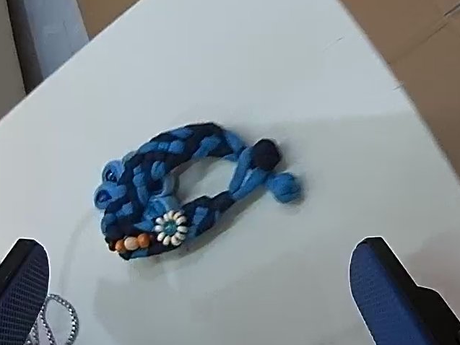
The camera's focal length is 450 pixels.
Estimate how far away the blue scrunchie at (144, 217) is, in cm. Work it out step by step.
Real span ≈ 4.2 cm
Edges: (169, 132), (209, 228)
Span in pixels = sqrt((209 - 169)^2 + (228 - 132)^2) = 104 px
Depth = focal length * real span / span in pixels = 450 * 4.2 / 104 = 18.2 cm
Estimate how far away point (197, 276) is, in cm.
17.7
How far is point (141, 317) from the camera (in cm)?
18.5
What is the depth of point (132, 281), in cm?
19.2
